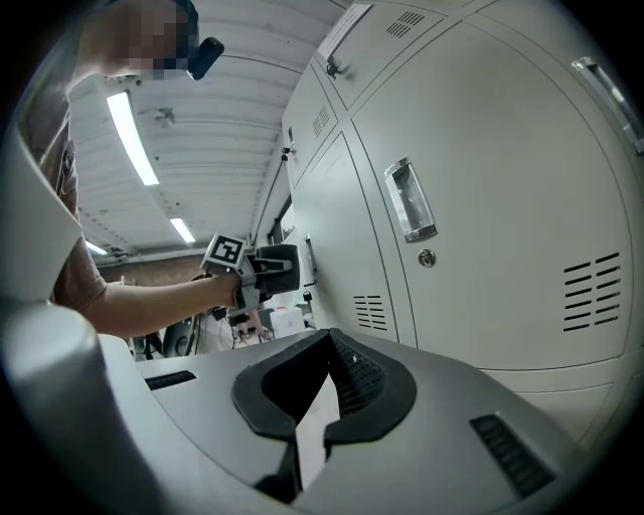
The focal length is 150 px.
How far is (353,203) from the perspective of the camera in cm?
25.5

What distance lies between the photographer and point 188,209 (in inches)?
90.14

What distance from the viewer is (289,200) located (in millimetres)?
2645

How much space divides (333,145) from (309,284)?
33.5cm

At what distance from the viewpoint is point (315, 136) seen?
0.335 meters

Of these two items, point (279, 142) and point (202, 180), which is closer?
point (279, 142)

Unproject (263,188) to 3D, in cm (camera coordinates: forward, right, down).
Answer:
(243.8, -114.2, -118.3)

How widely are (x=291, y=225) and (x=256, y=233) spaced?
5.118ft

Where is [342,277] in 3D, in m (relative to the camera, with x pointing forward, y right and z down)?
(0.304, 0.030, 0.044)

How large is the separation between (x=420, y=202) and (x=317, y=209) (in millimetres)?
245

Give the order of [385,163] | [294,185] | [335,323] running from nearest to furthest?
[385,163]
[335,323]
[294,185]

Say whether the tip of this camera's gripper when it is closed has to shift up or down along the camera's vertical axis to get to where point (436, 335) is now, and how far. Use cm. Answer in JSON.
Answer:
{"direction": "down", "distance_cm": 4.7}

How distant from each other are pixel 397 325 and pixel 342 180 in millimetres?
267

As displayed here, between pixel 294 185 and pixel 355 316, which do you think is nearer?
pixel 355 316

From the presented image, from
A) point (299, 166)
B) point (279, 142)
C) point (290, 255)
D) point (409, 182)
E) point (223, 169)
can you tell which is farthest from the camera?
point (223, 169)

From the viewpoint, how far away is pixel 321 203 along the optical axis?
0.342 metres

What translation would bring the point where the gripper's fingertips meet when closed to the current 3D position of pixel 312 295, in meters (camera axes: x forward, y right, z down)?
(0.321, -0.037, 0.061)

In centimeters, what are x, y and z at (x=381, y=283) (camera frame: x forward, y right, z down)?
(22.3, 8.2, 4.2)

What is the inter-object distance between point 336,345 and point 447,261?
145 mm

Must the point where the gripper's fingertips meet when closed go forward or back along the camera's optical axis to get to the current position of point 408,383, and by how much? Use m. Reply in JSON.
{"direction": "back", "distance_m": 0.058}

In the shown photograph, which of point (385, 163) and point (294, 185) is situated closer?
point (385, 163)

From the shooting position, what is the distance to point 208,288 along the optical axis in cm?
24.3

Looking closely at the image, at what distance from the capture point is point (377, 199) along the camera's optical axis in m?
0.213

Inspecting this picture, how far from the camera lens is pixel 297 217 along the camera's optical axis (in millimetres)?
465

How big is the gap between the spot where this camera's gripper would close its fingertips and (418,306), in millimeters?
142

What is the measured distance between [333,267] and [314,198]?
17.8 cm

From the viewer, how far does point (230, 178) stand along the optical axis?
2.022 meters
